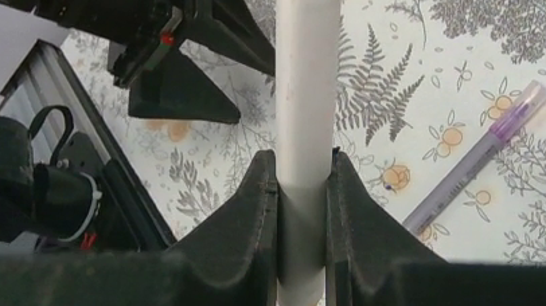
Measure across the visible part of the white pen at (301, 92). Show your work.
Actual span ≈ 1.2 cm
Edges: (276, 91), (335, 94)
Span in pixels = √((335 − 276)² + (94 − 91)²) = 59 px
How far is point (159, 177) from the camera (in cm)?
47.1
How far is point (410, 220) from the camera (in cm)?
31.4
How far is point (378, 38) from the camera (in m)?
0.390
